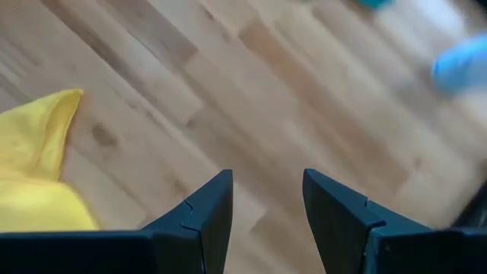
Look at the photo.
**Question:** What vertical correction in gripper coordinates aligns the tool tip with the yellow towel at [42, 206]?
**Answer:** 3.8 in down

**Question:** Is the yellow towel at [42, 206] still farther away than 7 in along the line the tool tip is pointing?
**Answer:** No

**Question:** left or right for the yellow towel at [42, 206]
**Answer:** Left

